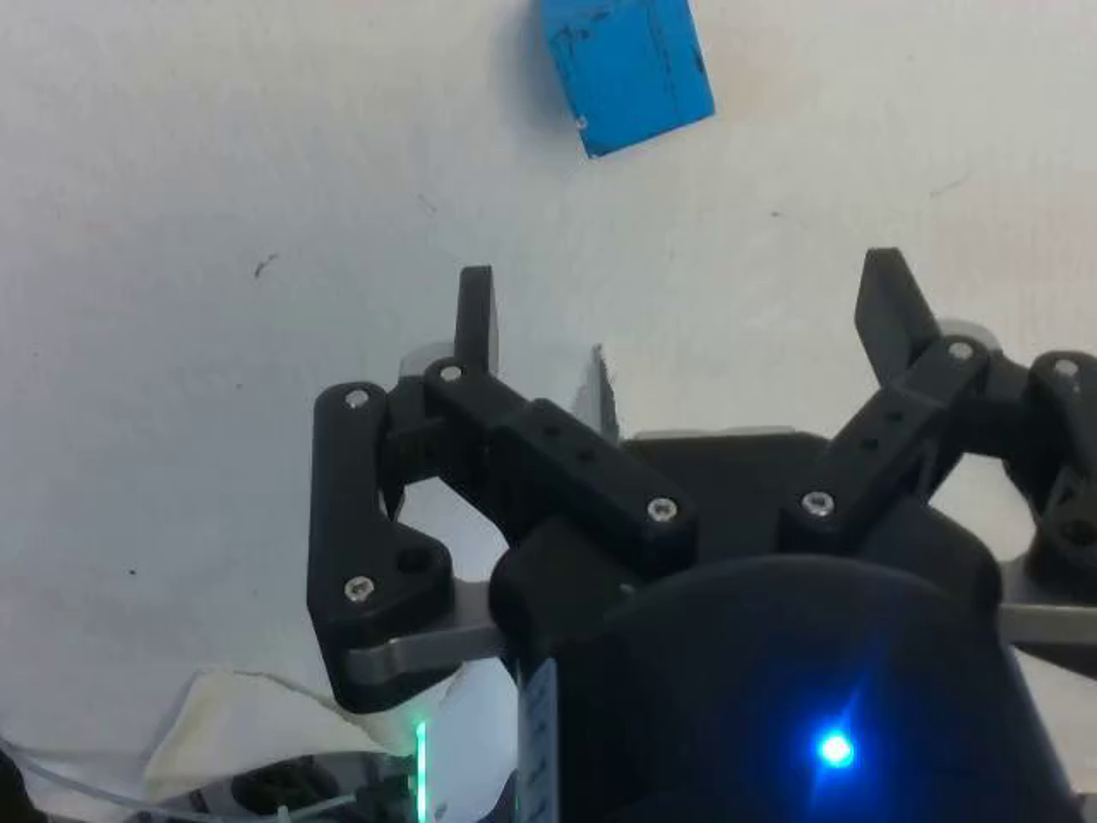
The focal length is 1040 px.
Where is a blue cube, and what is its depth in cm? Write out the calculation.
Pixel: (624, 67)
Opposite edges: (559, 81), (700, 46)
Size in the image = √((700 − 559)² + (81 − 46)²) = 145 px
True size ≈ 5.0 cm
Distance from the camera = focal length × true size ÷ size in the image = 1040 × 5.0 ÷ 145 = 35.9 cm
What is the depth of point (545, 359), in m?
0.50
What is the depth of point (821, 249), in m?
0.47
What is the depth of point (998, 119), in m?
0.44
